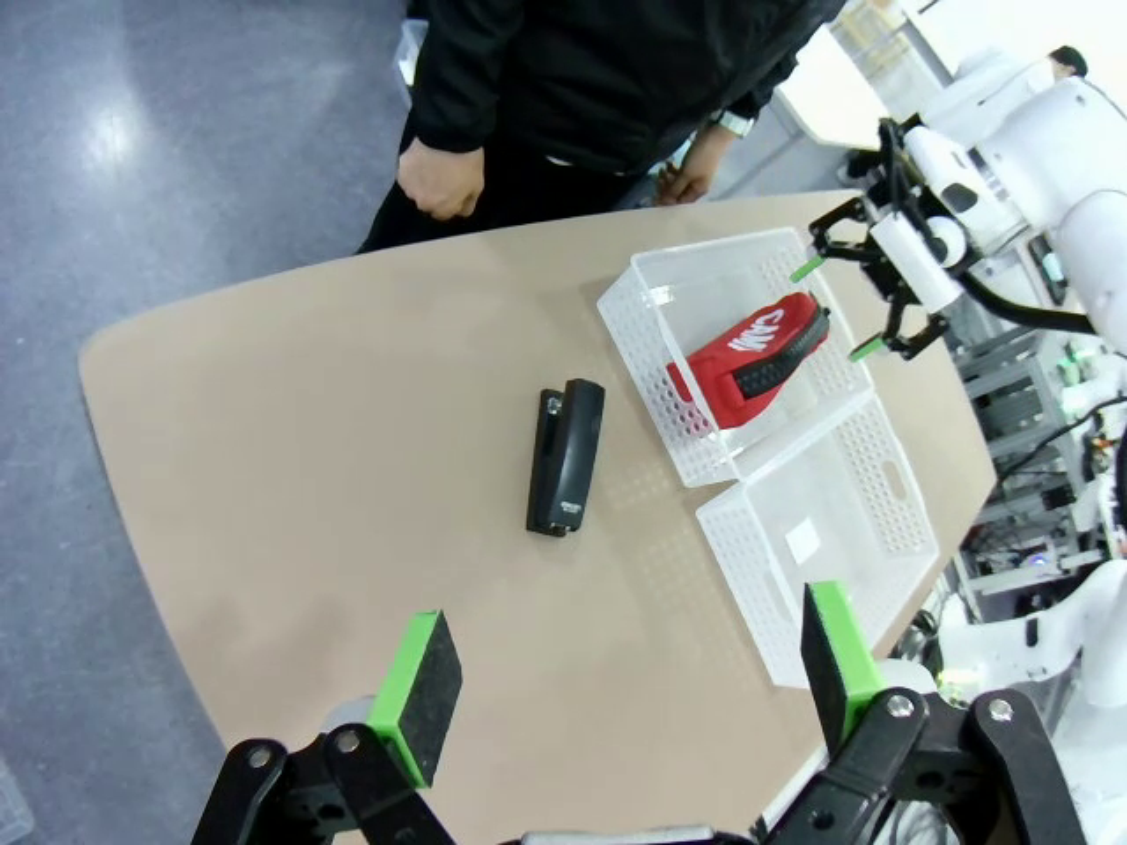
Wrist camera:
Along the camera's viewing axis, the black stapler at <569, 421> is 46.9 centimeters out.
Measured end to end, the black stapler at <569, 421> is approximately 11.8 centimeters.
